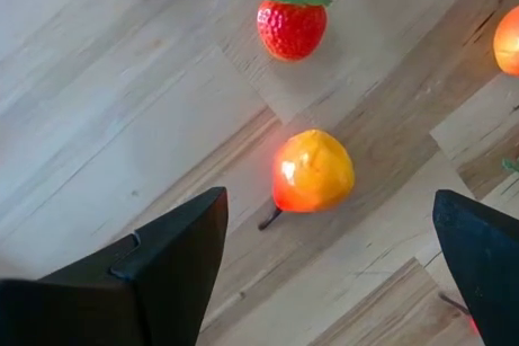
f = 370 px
Tell me whether the small round orange toy fruit at (312, 171) needs to go down or up in the image to reach the orange-red fruit at (289, 23).
Answer: up
Check this for me: is the orange-red fruit at (289, 23) wider than 4 cm?
Answer: no
